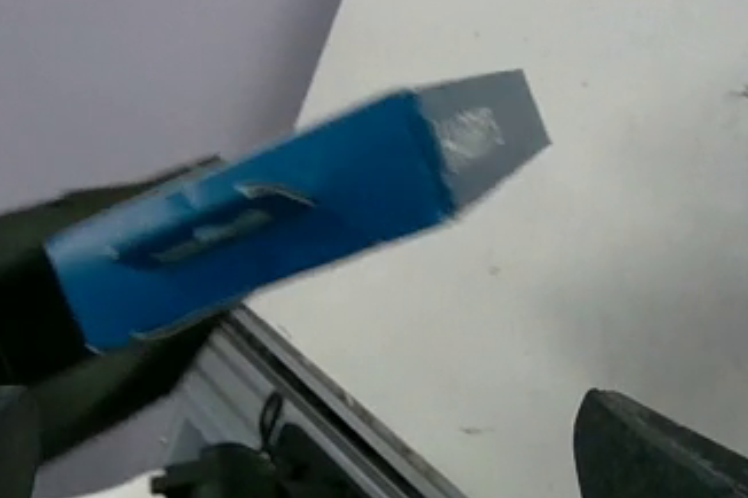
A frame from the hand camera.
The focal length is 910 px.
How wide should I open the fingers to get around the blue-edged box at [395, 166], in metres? Somewhere near 0.031 metres.
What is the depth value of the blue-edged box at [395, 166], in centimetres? Around 20.9 centimetres.
